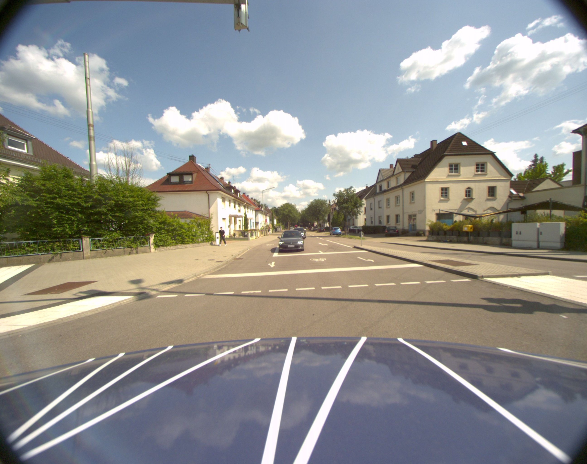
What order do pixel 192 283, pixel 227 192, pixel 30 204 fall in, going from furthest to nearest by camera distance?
1. pixel 227 192
2. pixel 30 204
3. pixel 192 283

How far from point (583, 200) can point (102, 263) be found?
3706 cm

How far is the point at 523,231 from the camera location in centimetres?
1263

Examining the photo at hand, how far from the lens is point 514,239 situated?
13.0 m

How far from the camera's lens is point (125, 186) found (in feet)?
41.5

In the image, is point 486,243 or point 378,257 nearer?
point 378,257

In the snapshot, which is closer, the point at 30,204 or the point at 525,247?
the point at 30,204

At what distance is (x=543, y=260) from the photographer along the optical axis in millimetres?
9310

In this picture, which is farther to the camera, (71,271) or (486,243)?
(486,243)

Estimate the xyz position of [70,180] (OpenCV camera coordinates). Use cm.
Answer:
(-1182, -285, 1089)

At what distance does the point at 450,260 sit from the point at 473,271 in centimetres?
315

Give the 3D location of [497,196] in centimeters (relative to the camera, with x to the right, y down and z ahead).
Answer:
(2535, -478, 2577)

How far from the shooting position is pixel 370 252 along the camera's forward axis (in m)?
12.3

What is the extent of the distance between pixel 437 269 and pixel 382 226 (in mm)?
32003

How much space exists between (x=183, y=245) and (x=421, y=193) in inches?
1101

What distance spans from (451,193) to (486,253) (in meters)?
17.7

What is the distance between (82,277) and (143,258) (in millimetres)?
4633

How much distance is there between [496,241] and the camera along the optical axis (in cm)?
1448

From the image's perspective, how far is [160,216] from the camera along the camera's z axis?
14449 mm

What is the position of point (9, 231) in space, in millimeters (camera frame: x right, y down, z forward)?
(-12845, -124, 9277)

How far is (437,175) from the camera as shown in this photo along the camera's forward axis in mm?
25597

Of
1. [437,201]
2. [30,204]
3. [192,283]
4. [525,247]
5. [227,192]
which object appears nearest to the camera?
[192,283]

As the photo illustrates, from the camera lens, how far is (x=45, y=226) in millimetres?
9901
